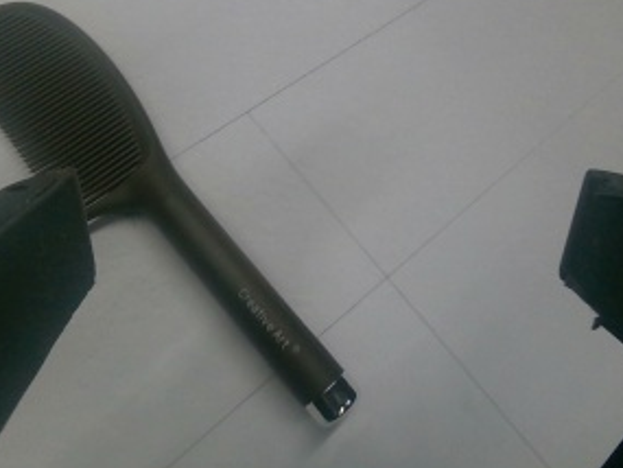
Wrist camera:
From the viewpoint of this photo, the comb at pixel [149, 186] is 7 inches away.
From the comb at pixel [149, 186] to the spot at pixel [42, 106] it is 2 inches.
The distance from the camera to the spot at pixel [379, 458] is 7 inches.
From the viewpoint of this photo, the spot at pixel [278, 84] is 8 inches away.
